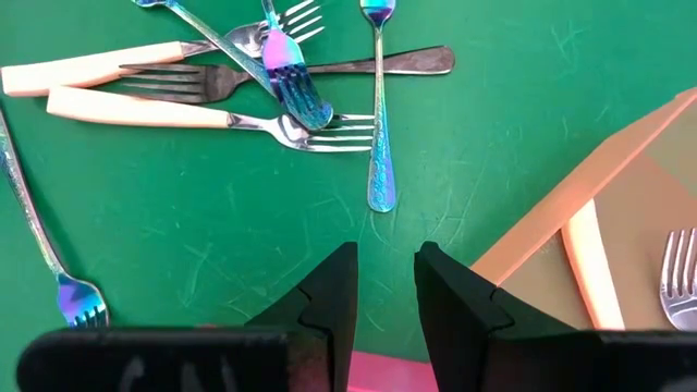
In this image, the depth of the spot at (145, 268) is roughly 21.9 centimetres.
The camera is separated from the spot at (416, 211) by 22.4 centimetres.
The depth of the spot at (582, 228) is 20.8 centimetres.
As the crow flies, the spot at (145, 268) to the spot at (464, 219) is 20.3 centimetres.
The range from the camera to the spot at (284, 147) is 22.7 centimetres.
Along the camera's viewing axis, the spot at (680, 170) is 22.5 centimetres out.
